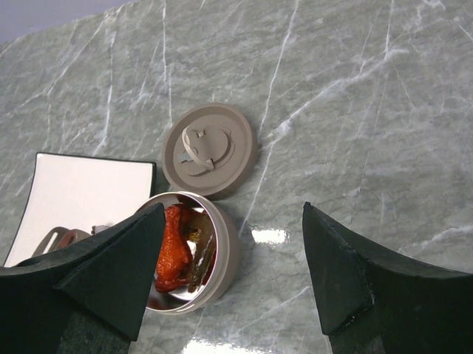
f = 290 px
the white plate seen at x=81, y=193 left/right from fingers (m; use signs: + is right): -0.208
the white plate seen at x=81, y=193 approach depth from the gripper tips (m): 0.143
